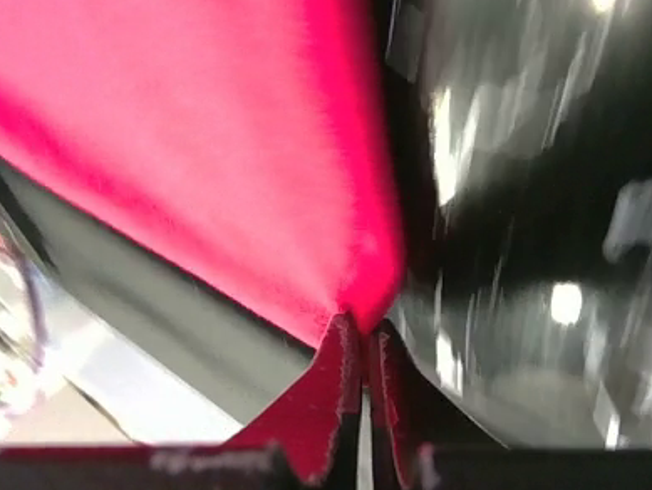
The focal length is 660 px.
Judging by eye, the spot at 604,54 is 0.078 metres from the camera.
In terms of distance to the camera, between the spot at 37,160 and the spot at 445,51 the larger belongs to the spot at 37,160.
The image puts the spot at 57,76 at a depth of 0.177 metres.
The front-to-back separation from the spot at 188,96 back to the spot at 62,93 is 0.039 metres.
